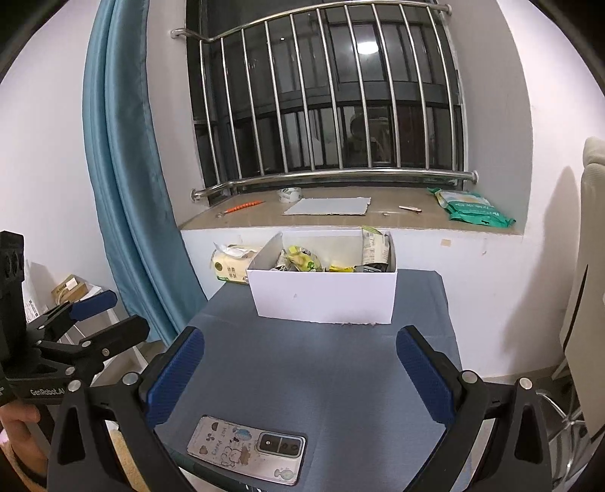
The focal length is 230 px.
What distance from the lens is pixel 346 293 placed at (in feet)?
1.34

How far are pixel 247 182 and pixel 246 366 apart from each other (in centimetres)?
92.3

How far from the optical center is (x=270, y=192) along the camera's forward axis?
1.14 metres

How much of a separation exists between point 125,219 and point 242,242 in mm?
429

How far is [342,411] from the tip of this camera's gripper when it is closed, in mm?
242

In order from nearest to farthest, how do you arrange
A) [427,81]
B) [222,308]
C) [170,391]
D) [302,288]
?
[170,391] → [302,288] → [222,308] → [427,81]

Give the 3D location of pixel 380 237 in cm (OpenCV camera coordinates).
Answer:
(19.1, -5.6, 51.4)

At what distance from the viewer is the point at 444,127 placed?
0.76m

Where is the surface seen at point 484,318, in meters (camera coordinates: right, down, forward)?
(0.624, 0.190, 0.577)

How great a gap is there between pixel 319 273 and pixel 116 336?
0.33 meters

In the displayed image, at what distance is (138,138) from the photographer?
1.781 feet

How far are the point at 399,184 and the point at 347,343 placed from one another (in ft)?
2.83

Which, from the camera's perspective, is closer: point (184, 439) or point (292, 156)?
point (184, 439)

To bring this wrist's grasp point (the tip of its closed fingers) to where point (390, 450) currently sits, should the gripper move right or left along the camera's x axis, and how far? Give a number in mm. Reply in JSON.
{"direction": "right", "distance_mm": 118}

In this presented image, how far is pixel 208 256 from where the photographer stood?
31.44 inches

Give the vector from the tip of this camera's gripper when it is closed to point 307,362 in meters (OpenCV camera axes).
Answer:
(0.014, 0.136, 0.242)

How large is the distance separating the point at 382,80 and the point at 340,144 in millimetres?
377

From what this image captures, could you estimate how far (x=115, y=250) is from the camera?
74.8cm

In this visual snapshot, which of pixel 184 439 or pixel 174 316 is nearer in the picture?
pixel 184 439

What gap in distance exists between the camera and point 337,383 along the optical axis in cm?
32.6

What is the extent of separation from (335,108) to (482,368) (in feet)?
4.11

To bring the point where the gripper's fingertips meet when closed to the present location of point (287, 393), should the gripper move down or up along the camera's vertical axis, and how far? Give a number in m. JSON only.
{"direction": "down", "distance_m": 0.169}

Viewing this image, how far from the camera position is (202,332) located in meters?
0.46

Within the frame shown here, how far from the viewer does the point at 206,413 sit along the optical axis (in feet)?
0.94

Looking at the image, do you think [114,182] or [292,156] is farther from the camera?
[292,156]

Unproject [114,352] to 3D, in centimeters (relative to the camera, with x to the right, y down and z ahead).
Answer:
(-11.4, 5.7, 10.2)

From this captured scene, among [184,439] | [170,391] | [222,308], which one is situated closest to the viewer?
[170,391]
